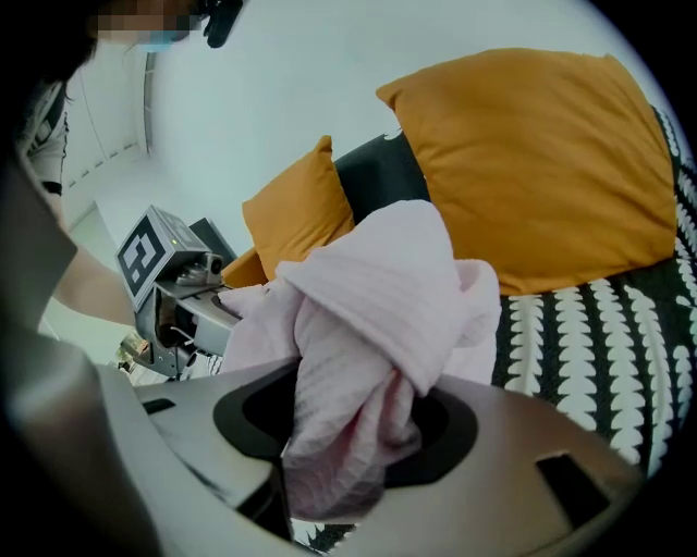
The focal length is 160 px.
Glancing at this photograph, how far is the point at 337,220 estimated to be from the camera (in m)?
0.380

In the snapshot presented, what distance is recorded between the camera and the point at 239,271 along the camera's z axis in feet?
2.729

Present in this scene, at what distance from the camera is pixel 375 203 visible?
39.3 cm
